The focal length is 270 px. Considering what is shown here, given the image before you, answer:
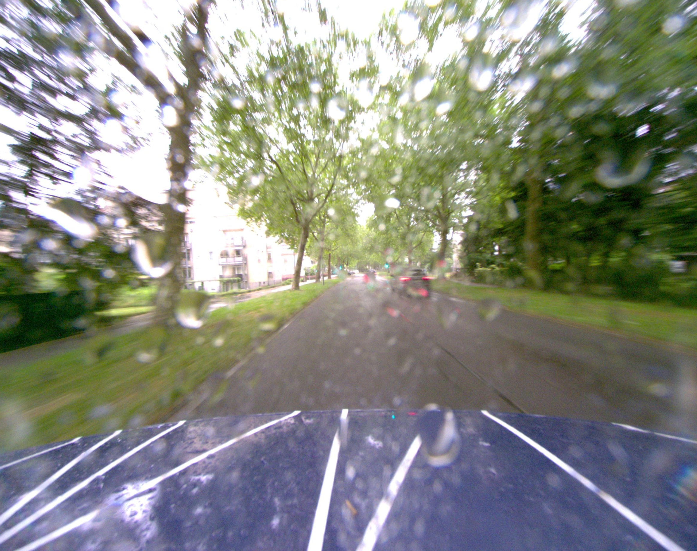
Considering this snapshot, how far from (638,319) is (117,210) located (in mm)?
19291

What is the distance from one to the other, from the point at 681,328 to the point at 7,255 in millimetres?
22266

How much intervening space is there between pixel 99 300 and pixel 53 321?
2.16 metres

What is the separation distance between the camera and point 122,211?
39.4 feet

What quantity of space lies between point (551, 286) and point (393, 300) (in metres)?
13.7

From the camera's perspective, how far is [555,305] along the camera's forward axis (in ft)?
30.9

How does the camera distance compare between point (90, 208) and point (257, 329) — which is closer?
point (257, 329)

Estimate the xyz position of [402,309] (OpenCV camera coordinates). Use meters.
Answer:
(2.14, 1.35, 10.70)

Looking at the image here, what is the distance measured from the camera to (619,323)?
6471 mm

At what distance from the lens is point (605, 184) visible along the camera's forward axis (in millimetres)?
11829

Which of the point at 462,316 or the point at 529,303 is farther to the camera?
the point at 529,303

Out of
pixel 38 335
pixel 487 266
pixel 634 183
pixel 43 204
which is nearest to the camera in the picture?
pixel 38 335

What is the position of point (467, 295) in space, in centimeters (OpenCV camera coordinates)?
(588, 102, 1351)

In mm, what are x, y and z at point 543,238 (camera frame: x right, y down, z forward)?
(9514, -1784, 13347)

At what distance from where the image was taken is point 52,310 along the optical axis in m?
9.69

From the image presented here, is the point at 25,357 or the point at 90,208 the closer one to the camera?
the point at 25,357

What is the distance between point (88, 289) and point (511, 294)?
18.6m

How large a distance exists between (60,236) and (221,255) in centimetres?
3100

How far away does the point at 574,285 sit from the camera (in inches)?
707

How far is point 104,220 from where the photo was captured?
11.7 metres

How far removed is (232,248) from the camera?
4052 centimetres

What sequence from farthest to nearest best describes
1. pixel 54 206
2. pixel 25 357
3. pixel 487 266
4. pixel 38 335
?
1. pixel 487 266
2. pixel 54 206
3. pixel 38 335
4. pixel 25 357

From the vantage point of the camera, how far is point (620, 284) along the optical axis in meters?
14.6
